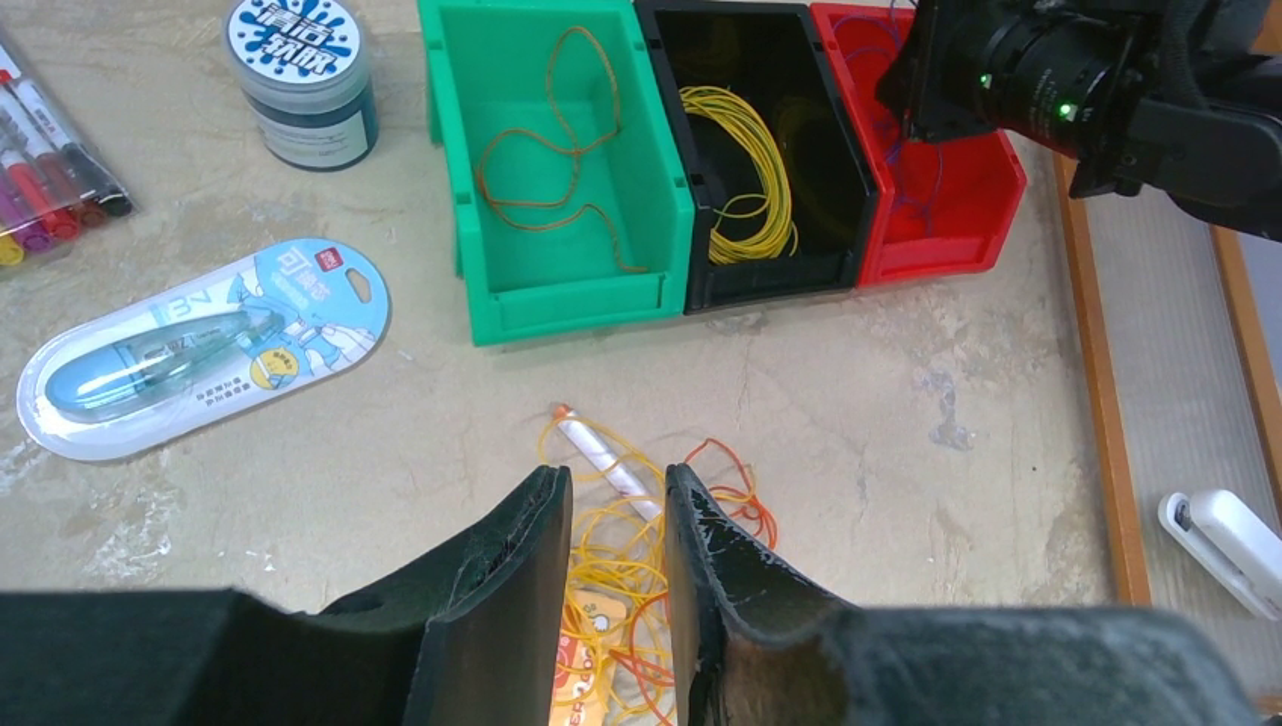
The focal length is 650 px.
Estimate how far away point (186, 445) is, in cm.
31.3
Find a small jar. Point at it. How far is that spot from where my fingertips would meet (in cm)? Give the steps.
Where the fingertips would meet: pixel (616, 479), depth ≈ 14.8 cm
Small jar: pixel (300, 59), depth ≈ 31.5 cm
Ahead = object depth − fingertip depth = 31.5 − 14.8 = 16.7 cm
Right of the fingertips ≈ -16.4 cm
Down from the fingertips ≈ -17.6 cm
Total distance = √(ahead² + right² + down²) = √(16.7² + (-16.4)² + (-17.6)²) = 29.3 cm
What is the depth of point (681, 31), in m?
0.396
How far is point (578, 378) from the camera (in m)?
0.379
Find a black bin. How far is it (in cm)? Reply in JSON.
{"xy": [741, 46], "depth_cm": 42.6}
